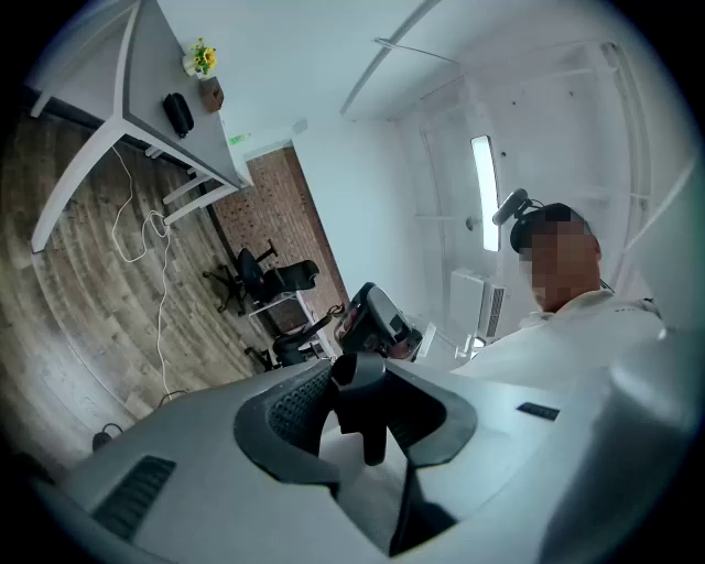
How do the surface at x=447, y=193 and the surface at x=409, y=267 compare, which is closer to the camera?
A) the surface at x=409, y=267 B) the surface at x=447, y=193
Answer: B) the surface at x=447, y=193
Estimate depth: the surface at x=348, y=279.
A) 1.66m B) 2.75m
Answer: B) 2.75m
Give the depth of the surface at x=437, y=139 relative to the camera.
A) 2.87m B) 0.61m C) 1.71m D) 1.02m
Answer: C) 1.71m
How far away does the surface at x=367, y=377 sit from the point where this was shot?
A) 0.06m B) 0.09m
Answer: B) 0.09m
